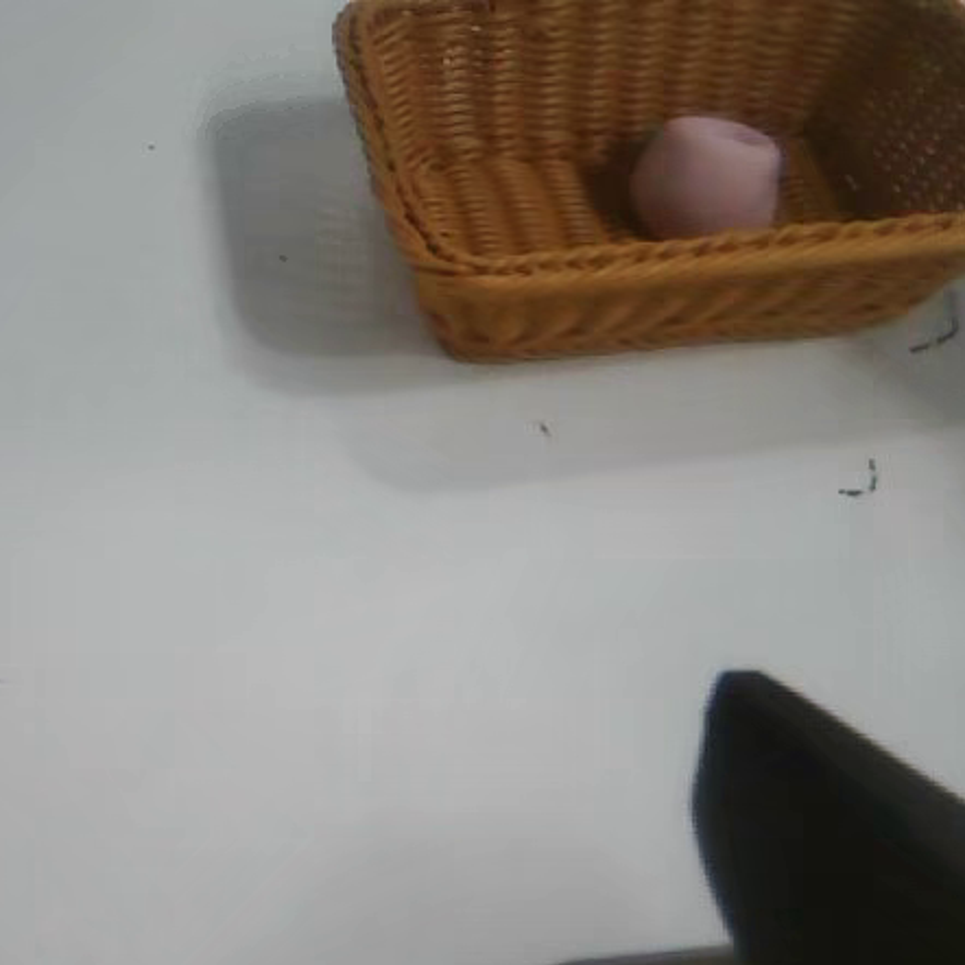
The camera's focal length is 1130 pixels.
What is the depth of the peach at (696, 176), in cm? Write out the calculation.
Physical size ≈ 5.9 cm
Endpoints: (632, 176), (780, 176)
Size in pixels = 780 − 632 = 148 px
Depth = focal length × physical size / size in pixels = 1130 × 5.9 / 148 = 45.0 cm
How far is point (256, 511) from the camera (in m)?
0.396
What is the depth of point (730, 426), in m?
0.424
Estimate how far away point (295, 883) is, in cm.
32.1
